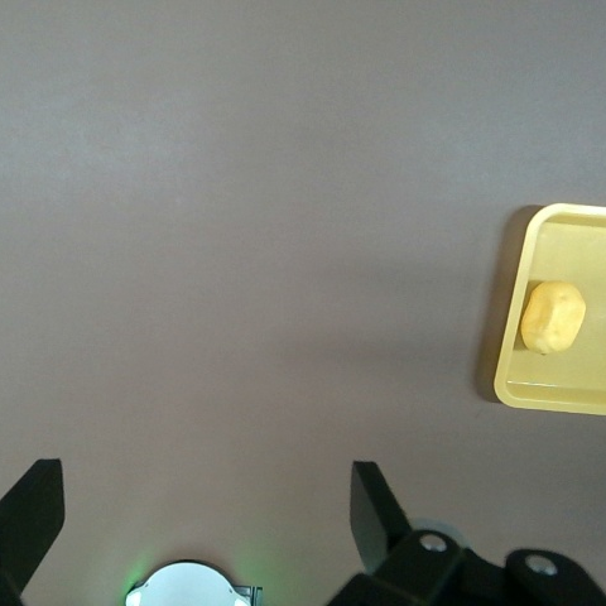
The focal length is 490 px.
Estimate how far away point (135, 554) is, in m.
0.73
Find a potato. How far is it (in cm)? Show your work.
Pixel: (553, 316)
Opposite edges: (539, 351), (566, 283)
Size in pixels = sqrt((566 - 539)^2 + (351 - 283)^2) = 73 px
True size ≈ 9.0 cm
Distance from the camera = focal length * true size / size in pixels = 490 * 9.0 / 73 = 60.4 cm
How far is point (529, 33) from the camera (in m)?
0.56
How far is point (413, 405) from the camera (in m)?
0.67
